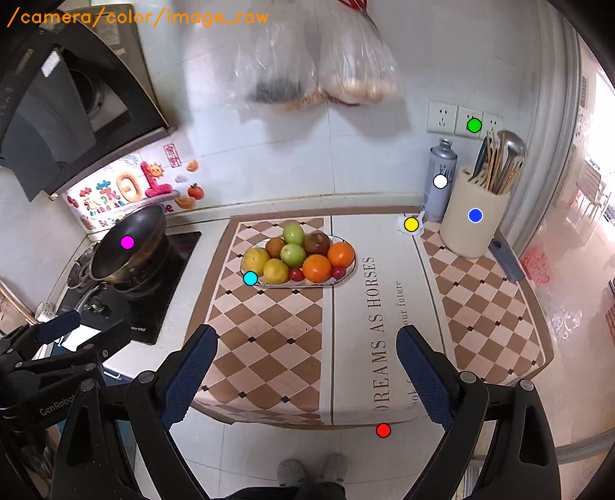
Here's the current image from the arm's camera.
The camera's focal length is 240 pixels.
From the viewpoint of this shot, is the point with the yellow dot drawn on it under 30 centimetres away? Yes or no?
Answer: no
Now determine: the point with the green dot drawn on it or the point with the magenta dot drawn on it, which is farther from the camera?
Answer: the point with the magenta dot drawn on it
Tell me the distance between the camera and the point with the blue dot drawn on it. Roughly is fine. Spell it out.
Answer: forty-four centimetres
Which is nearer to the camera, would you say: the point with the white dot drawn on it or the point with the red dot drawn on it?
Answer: the point with the white dot drawn on it
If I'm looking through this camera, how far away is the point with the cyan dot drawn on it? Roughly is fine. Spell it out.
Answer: fifty-five centimetres
